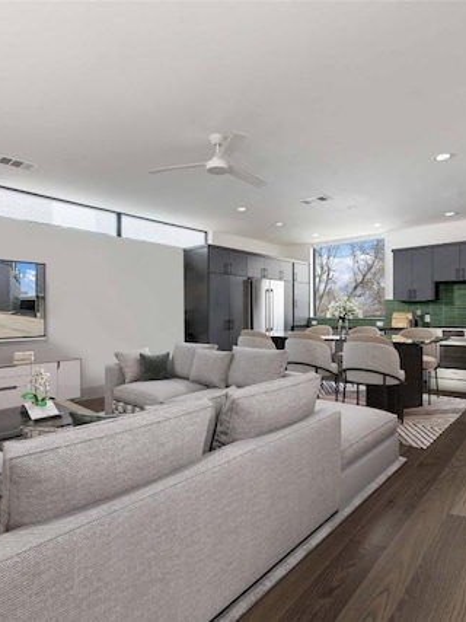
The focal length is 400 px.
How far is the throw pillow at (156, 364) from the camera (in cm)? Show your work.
Opposite edges: (139, 366), (170, 366)
Physical size: about 32.6 cm
Size in pixels = 170 - 139 = 31 px
Depth = focal length * physical size / size in pixels = 400 * 32.6 / 31 = 420.6 cm
